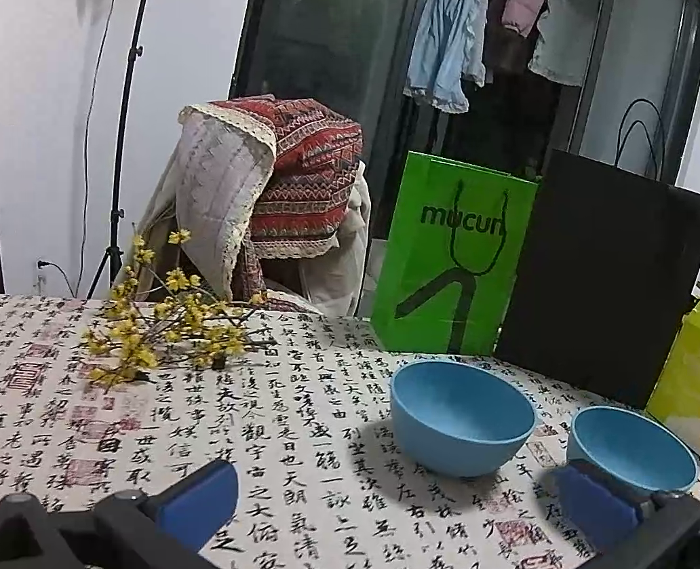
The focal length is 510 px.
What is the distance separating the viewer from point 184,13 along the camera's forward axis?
5.487 ft

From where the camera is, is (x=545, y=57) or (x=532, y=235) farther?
(x=545, y=57)

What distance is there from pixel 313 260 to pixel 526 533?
1.057 metres

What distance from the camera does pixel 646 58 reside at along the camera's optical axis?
229.8 centimetres

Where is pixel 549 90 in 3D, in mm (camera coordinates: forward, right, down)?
(3100, 1319, -1359)

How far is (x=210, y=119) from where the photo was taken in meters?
1.207

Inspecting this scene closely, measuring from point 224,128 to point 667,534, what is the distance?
4.050 feet

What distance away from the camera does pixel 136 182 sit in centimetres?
180.1

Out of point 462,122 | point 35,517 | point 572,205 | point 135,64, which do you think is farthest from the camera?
point 462,122

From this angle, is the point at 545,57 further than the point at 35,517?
Yes

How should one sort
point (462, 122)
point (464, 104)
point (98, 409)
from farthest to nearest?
point (462, 122) → point (464, 104) → point (98, 409)

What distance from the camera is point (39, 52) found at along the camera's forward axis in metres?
1.266

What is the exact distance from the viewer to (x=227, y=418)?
522 mm

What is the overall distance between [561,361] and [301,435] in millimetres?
441

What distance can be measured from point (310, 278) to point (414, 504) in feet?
3.335

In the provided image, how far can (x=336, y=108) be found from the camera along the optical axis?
2146 mm

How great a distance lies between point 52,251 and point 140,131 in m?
0.559

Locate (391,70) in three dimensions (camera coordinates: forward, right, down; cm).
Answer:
(211.9, 16.6, -95.9)

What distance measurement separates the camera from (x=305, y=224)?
123.9 centimetres

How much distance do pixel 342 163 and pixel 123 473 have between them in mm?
997

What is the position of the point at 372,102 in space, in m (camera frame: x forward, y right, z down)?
(2.172, 0.088, -0.819)

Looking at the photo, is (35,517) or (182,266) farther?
(182,266)

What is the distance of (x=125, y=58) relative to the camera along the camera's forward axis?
1595 mm
